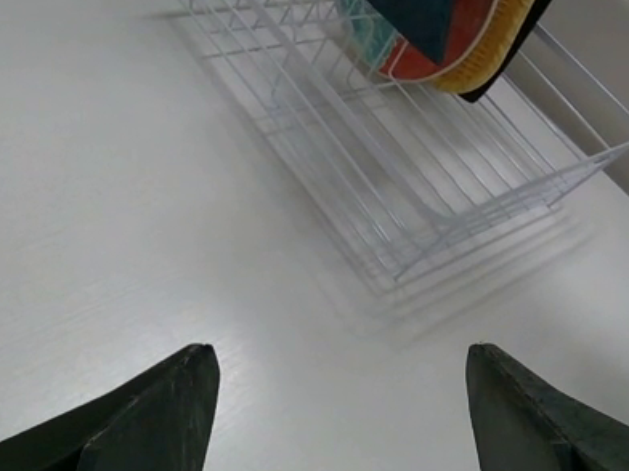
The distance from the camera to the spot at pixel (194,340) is 44.4 centimeters.
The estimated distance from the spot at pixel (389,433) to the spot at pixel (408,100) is 39.3 centimeters.
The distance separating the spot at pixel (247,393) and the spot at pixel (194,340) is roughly 5.3 centimeters.
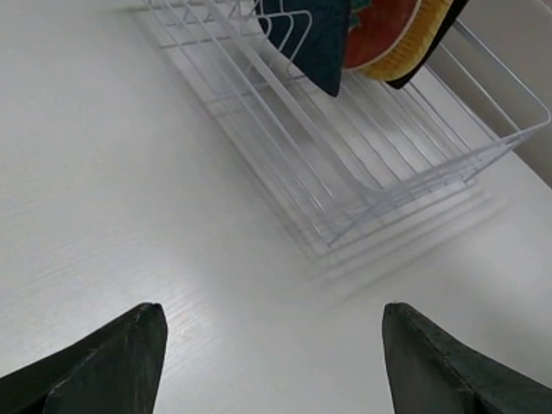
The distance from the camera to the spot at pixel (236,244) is 50.0 centimeters.
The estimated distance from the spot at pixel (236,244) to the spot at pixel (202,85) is 20.5 centimeters.
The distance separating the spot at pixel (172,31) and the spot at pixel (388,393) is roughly 46.0 centimeters.
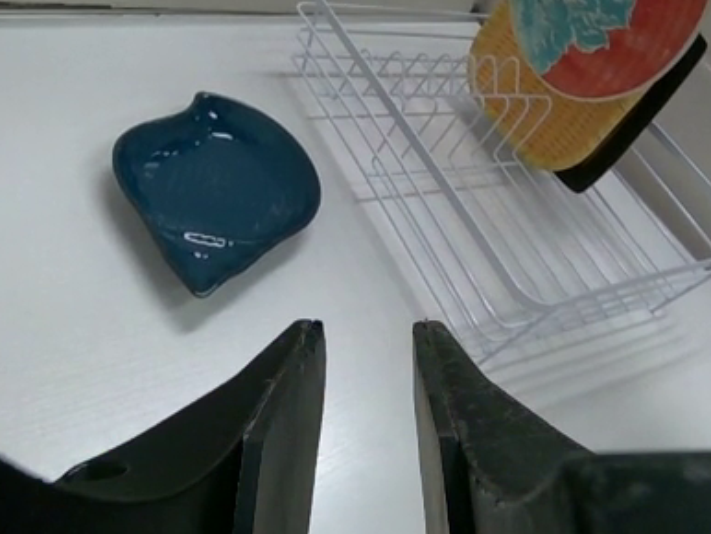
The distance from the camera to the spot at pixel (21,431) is 42.3 centimeters.
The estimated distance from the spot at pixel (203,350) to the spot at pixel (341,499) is 13.6 centimeters.
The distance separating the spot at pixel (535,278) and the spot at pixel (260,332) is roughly 27.9 centimeters.
